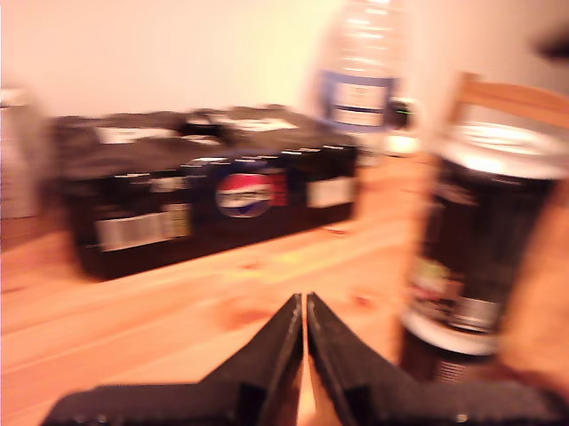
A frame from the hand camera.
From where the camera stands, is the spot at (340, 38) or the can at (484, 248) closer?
the can at (484, 248)
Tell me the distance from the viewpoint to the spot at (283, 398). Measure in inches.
3.6 inches
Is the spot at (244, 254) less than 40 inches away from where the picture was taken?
yes
